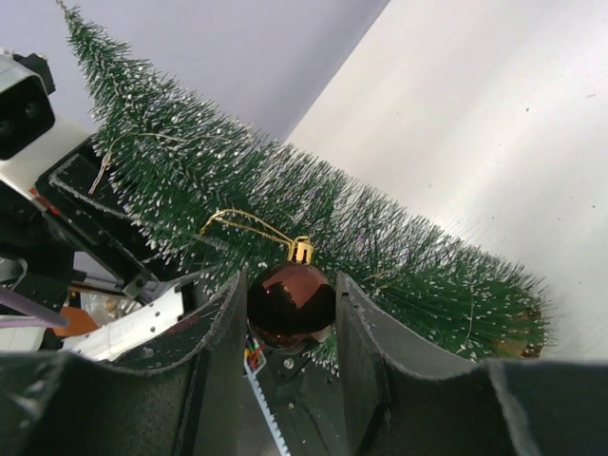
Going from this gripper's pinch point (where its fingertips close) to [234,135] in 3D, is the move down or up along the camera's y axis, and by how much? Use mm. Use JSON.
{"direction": "up", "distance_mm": 65}

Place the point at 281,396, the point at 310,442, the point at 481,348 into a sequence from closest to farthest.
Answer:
the point at 481,348 → the point at 310,442 → the point at 281,396

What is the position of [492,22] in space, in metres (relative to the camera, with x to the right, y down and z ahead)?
(0.238, -0.263, 0.463)

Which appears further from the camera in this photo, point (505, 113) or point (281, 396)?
point (281, 396)

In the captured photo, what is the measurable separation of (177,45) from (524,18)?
1.569 feet

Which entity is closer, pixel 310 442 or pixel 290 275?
pixel 290 275

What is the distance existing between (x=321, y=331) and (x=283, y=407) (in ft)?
1.327

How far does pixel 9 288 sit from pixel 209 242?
0.741 feet

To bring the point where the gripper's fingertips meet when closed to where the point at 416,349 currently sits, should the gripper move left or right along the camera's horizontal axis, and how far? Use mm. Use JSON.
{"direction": "right", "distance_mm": 27}

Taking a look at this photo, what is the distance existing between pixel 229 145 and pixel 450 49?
442 millimetres

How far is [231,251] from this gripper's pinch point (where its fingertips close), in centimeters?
5.0

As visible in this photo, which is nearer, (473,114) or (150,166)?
(150,166)

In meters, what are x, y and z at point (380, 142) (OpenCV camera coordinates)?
(0.109, -0.127, 0.529)

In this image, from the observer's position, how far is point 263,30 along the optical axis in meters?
0.612

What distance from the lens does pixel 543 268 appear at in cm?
35.1

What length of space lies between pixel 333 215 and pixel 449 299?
0.088 metres

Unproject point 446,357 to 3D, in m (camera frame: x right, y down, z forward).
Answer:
(0.028, 0.025, 0.072)

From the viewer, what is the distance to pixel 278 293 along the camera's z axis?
138 mm

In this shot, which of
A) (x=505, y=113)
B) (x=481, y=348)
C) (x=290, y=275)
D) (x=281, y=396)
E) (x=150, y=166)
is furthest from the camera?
(x=281, y=396)

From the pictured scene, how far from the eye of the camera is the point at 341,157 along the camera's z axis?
0.571m

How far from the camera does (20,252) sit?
0.291 meters

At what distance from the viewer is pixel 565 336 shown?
32.4 cm

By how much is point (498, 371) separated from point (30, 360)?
43 millimetres

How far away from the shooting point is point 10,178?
0.209 meters

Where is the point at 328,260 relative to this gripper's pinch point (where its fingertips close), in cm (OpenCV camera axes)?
(1.7, -0.4, 5.1)

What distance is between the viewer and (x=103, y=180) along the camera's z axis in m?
0.217

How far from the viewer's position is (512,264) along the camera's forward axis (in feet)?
1.210
